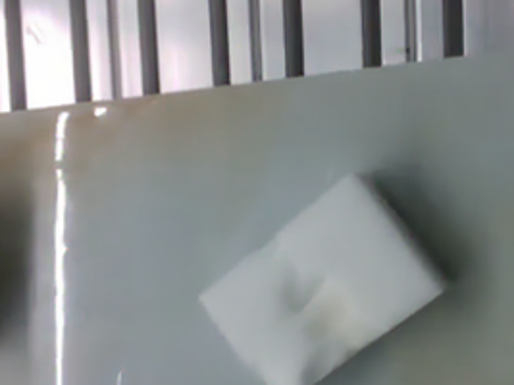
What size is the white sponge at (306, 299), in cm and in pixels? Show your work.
Real size ≈ 10.0 cm
Opposite edges: (238, 351), (401, 229)
Size in pixels = sqrt((401 - 238)^2 + (351 - 229)^2) = 204 px
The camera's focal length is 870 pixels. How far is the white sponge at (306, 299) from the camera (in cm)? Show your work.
Depth = focal length * real size / size in pixels = 870 * 10.0 / 204 = 42.6 cm
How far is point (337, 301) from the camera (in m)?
0.405
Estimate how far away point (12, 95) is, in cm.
47.6
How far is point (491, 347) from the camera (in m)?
0.413
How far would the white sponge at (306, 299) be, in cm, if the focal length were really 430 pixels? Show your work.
Depth = focal length * real size / size in pixels = 430 * 10.0 / 204 = 21.1 cm
